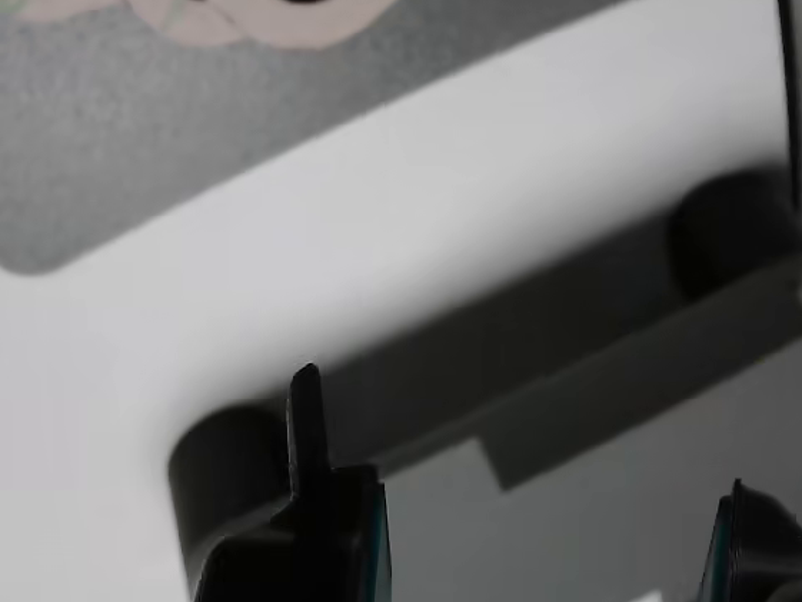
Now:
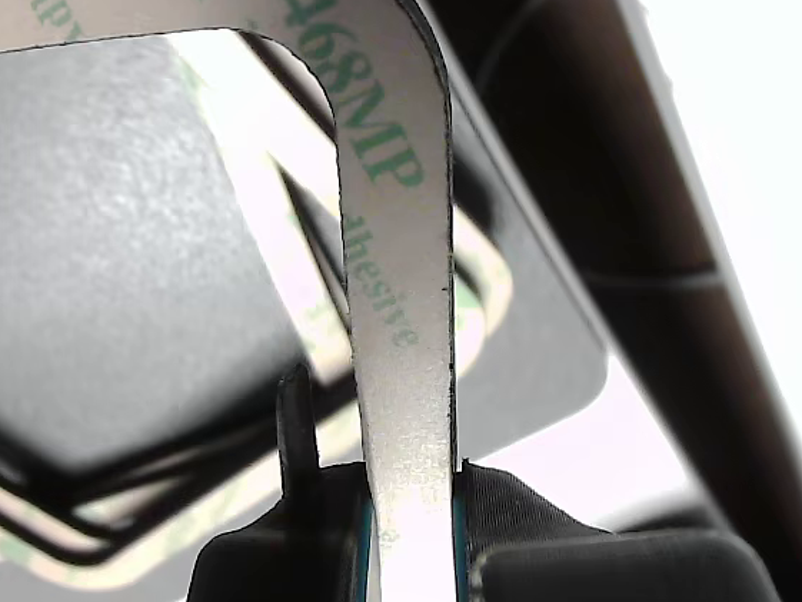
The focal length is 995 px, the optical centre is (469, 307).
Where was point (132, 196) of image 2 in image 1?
out of view
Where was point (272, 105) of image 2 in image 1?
out of view
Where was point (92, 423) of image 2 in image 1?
out of view
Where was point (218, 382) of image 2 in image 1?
out of view
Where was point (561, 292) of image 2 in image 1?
out of view
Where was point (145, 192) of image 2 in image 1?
out of view
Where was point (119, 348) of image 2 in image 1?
out of view
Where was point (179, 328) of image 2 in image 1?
out of view
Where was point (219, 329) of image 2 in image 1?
out of view
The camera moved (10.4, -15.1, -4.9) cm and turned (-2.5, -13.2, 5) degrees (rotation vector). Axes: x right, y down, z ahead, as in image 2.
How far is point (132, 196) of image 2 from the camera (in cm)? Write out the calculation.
In image 1: out of view, so can't triangulate
Estimated depth ≈ 21.9 cm
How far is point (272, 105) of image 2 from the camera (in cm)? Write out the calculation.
In image 1: out of view, so can't triangulate
Estimated depth ≈ 20.0 cm
